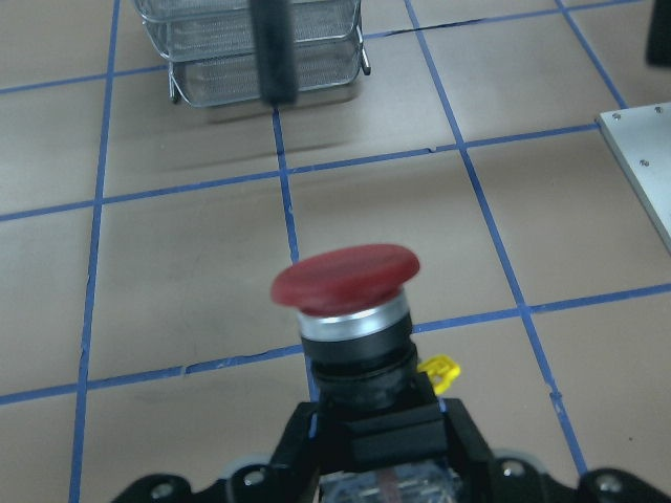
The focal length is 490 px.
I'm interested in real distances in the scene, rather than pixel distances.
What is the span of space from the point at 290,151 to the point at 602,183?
40.0cm

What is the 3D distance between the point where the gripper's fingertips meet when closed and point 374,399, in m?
0.041

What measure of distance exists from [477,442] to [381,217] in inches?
19.14

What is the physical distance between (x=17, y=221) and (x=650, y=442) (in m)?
0.753

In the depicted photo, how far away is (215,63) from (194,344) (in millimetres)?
420

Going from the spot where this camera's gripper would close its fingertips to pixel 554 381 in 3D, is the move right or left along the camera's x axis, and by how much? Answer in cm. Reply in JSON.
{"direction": "right", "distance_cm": 20.7}

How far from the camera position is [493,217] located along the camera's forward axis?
23.32 inches

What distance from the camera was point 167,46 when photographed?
0.621 m

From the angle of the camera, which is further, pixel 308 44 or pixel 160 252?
pixel 308 44

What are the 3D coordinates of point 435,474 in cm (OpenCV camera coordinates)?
(2.2, 5.0, 11.1)

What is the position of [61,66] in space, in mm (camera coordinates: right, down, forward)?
(-427, -288, 747)

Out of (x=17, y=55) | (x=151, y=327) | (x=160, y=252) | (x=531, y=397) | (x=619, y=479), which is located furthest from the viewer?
(x=17, y=55)

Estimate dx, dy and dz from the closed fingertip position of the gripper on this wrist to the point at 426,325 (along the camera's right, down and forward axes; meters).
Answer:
(0.083, 0.021, 0.369)

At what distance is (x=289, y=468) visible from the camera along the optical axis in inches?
4.40

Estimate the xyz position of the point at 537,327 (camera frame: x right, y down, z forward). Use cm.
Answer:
(21.4, 8.0, 52.4)

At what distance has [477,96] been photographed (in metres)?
0.689

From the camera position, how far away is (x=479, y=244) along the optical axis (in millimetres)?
575

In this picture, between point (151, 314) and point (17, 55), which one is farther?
point (17, 55)

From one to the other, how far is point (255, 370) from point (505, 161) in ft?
1.337

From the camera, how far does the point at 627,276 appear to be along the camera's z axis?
0.549 m

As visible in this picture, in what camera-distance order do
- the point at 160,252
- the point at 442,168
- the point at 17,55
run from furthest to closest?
the point at 17,55 → the point at 442,168 → the point at 160,252

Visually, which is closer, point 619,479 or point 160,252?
point 619,479

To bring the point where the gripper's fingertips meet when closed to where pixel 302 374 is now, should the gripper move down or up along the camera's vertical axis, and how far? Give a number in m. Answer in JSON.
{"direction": "down", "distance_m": 0.069}

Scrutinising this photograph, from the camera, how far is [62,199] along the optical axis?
2.053ft

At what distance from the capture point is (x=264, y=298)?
550mm

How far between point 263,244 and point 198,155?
0.170 m

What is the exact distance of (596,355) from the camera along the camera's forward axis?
19.95 inches
